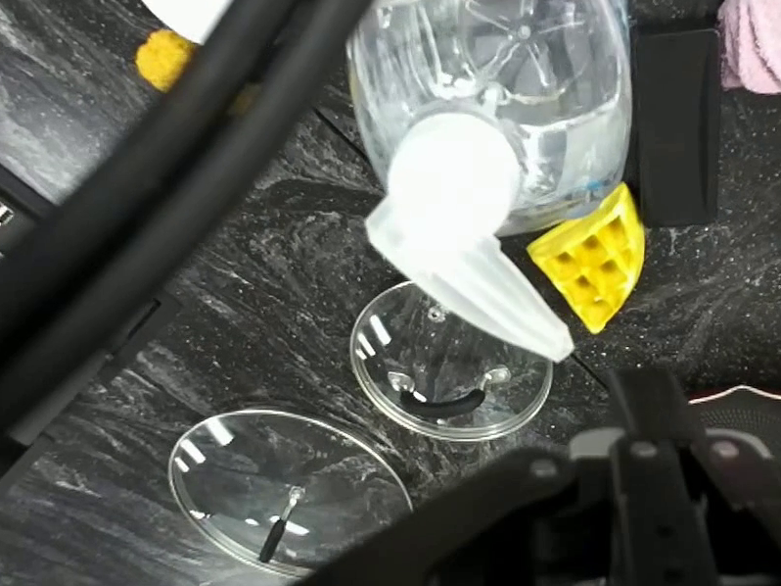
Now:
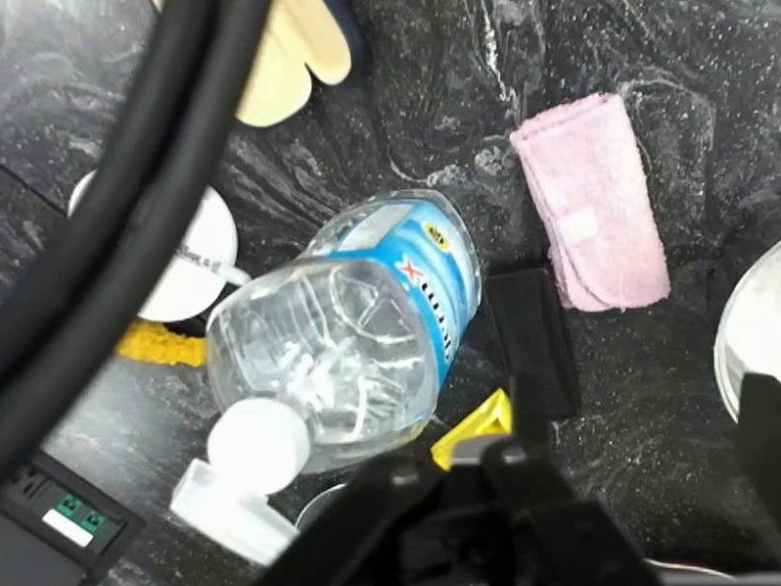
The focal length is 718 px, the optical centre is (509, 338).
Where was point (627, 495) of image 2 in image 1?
[735, 319]
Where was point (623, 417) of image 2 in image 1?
[754, 231]
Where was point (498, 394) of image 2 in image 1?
[620, 190]
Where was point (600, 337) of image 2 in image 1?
[751, 131]
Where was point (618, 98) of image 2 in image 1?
out of view
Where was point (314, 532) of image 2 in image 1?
on the gripper
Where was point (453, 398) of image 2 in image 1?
hidden
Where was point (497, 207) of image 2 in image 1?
out of view
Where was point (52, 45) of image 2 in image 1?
out of view
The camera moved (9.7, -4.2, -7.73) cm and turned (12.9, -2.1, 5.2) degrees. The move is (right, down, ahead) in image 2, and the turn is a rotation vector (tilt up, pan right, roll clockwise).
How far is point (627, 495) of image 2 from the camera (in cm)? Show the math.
In image 1: (735, 319)
Lens distortion: small
With the camera's turn undone = (735, 319) rotated by (-12.9, 2.1, -5.2) degrees = (773, 461)
Parallax in x = 773 - 627 = 146 px
Pixels from centre = 773 - 509 = 264 px
Depth = (focal length × move right - pixels from centre × move ahead) / parallax = (718 × 9.7 - 264 × (-7.73)) / 146 = (6964.6 - (-2040.72)) / 146 = 9005.32 / 146 = 61.7 cm
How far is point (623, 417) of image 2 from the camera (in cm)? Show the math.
In image 1: (754, 231)
Lens distortion: small
With the camera's turn undone = (754, 231) rotated by (-12.9, 2.1, -5.2) degrees = (777, 370)
Parallax in x = 777 - 623 = 154 px
Pixels from centre = 777 - 509 = 268 px
Depth = (focal length × move right - pixels from centre × move ahead) / parallax = (718 × 9.7 - 268 × (-7.73)) / 154 = (6964.6 - (-2071.64)) / 154 = 9036.24 / 154 = 58.7 cm
